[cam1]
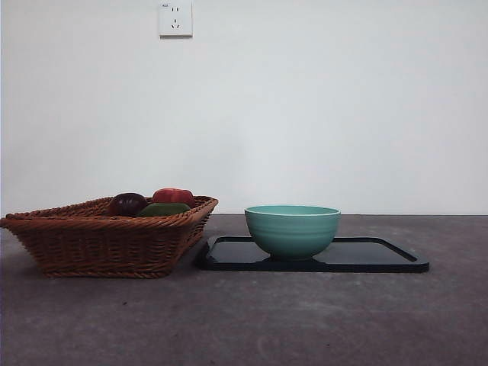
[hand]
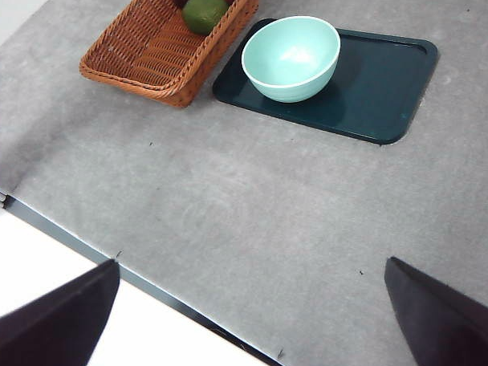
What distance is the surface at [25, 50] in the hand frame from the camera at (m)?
0.706 m
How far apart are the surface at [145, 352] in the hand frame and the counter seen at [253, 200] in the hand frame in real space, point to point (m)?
0.193 m
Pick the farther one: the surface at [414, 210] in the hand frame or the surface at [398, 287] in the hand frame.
The surface at [414, 210] in the hand frame
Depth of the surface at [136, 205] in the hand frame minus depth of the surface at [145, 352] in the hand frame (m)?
0.090 m
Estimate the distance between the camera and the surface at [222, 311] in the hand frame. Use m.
0.365 m
